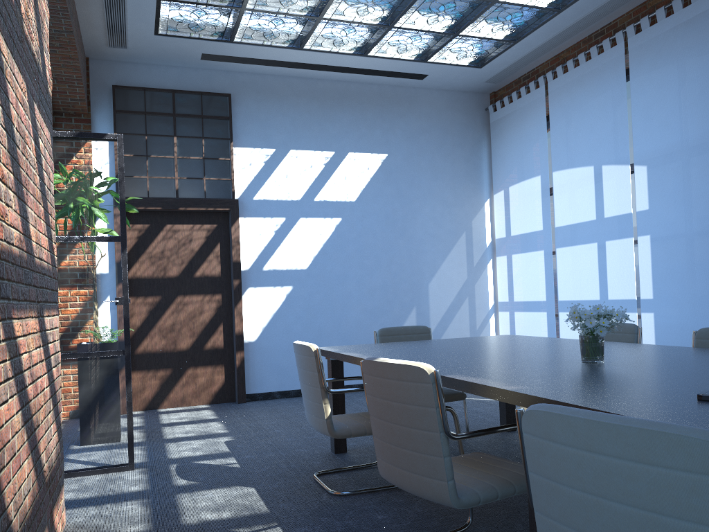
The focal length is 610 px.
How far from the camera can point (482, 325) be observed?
8.51 m

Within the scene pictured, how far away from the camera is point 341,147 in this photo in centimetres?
789

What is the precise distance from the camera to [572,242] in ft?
23.0

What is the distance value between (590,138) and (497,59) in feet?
5.19

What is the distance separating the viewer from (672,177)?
568cm

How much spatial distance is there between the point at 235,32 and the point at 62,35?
67.7 inches

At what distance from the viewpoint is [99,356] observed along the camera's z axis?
443 centimetres

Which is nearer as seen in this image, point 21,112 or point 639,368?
point 21,112

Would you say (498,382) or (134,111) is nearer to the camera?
(498,382)

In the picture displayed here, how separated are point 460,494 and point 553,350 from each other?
1.72 meters

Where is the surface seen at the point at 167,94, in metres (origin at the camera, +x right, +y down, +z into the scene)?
(-2.18, -2.28, 7.14)

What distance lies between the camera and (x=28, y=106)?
2627mm

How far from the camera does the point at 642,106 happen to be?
599 cm

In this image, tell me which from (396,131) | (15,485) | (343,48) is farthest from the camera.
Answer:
(396,131)

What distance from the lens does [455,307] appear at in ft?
27.5

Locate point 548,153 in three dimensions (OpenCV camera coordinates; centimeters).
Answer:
(261, -184, 823)

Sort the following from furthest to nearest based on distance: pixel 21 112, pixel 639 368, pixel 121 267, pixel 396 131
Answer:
1. pixel 396 131
2. pixel 121 267
3. pixel 639 368
4. pixel 21 112

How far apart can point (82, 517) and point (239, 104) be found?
534cm

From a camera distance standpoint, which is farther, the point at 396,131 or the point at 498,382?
the point at 396,131

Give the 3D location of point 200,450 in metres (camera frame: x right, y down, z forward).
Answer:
(-1.25, 1.30, 4.99)

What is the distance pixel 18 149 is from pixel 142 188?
4825mm

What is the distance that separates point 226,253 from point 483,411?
3.52m

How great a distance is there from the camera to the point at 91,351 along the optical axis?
14.5ft
